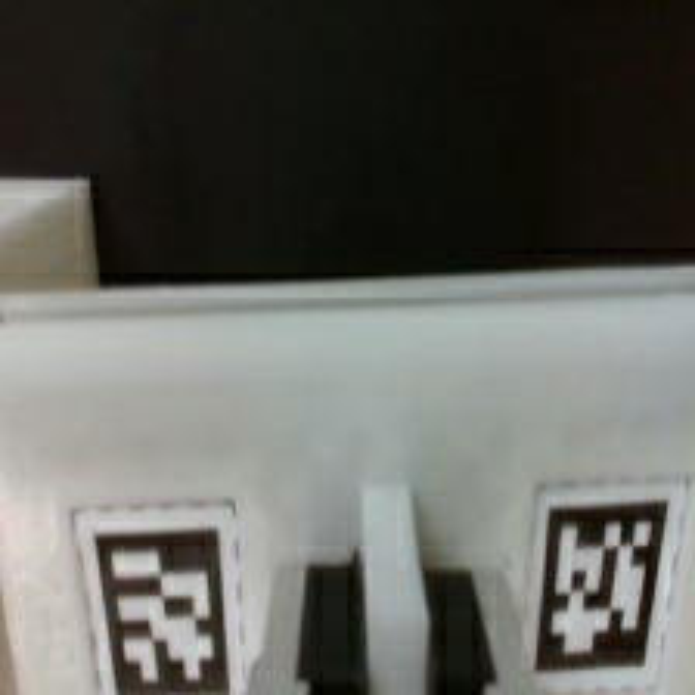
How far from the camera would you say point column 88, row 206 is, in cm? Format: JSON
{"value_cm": 13.5}
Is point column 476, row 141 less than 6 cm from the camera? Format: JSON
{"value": false}
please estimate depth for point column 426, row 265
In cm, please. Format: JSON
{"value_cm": 13.8}
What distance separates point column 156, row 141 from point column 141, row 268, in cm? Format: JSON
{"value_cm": 2.1}
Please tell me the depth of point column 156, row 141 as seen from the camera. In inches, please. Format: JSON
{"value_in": 5.2}
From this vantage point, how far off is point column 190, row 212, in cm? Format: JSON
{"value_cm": 13.6}
